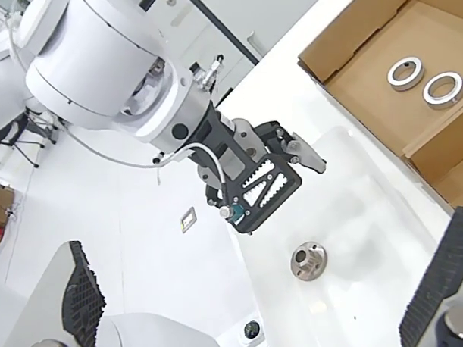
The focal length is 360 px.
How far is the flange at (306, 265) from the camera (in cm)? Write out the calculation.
Real size ≈ 5.3 cm
Edges: (300, 278), (317, 244)
Apparent size = √((317 − 300)² + (278 − 244)²) = 38 px
Depth = focal length × real size ÷ apparent size = 360 × 5.3 ÷ 38 = 50.2 cm
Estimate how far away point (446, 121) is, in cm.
38.4
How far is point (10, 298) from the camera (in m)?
0.429
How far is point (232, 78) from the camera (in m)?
1.128
